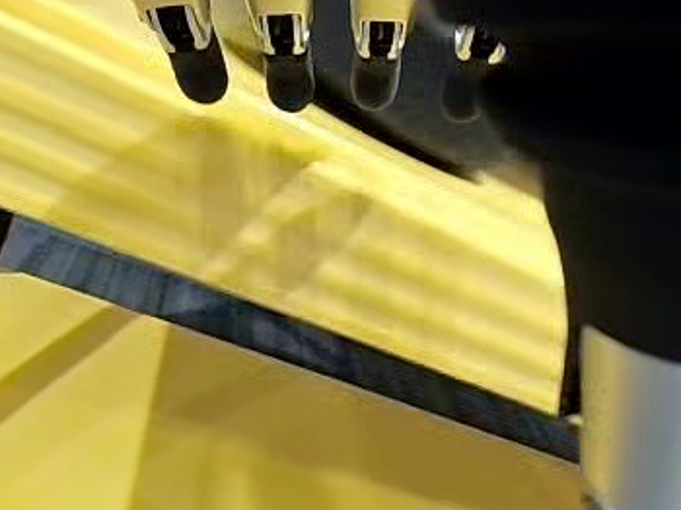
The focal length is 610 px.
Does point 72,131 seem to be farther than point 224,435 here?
No

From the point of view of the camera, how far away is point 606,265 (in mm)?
64

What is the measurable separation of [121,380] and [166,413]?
0.138ft

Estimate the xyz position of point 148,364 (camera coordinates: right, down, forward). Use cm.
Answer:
(-15.1, 8.7, 47.3)

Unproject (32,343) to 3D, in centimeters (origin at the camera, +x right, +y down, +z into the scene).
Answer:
(-22.6, 6.5, 43.7)

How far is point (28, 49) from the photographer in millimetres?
140

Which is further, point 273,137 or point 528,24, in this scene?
point 273,137

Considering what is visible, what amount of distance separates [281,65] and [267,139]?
0.028m

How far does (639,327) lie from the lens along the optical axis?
0.213 feet

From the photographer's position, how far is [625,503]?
2.91 inches

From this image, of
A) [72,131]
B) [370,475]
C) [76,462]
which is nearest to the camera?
[72,131]

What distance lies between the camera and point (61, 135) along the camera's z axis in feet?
0.479

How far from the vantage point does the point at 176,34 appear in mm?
135

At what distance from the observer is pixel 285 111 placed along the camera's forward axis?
0.182 metres

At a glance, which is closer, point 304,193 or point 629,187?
point 629,187

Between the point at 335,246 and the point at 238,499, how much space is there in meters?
0.291

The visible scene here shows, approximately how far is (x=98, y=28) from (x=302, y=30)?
72mm

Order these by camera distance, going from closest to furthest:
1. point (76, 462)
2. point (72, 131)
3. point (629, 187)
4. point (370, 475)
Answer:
point (629, 187) → point (72, 131) → point (76, 462) → point (370, 475)

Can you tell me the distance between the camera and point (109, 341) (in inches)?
18.69

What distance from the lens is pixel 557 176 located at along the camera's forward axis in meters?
0.062

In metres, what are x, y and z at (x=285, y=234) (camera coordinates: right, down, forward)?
(-0.015, -0.005, 0.162)

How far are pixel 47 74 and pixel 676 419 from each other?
0.142 m

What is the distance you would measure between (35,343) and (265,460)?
0.621ft
